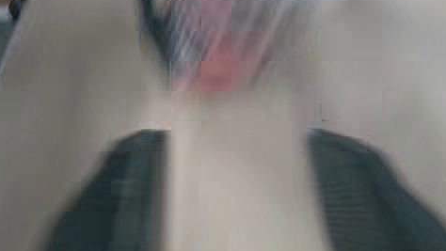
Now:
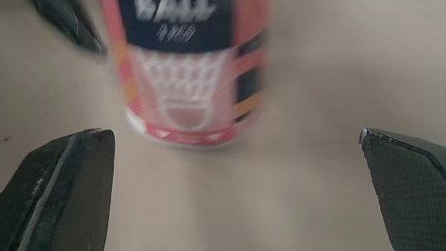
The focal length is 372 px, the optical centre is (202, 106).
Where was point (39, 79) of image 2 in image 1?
[111, 145]
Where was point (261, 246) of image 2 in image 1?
out of view
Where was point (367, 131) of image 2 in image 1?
on the gripper
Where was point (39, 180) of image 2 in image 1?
on the gripper
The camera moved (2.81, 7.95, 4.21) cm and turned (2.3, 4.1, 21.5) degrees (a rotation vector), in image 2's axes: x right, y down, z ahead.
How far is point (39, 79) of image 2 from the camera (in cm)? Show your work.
Same point in image 1: (111, 145)
Lens distortion: small
With the camera's turn undone = (111, 145) rotated by (-2.3, -4.1, -21.5) degrees = (106, 197)
Disparity in y = 197 − 79 = 118 px
Pixels from centre = 197 − 106 = 91 px
Depth = (focal length × move down − pixels from centre × move ahead) / disparity = (372 × 7.95 − 91 × 4.21) / 118 = (2957.4 − 383.11) / 118 = 2574.29 / 118 = 21.8 cm
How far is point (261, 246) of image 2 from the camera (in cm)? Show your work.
Same point in image 1: out of view, so can't triangulate
Depth ≈ 13.9 cm
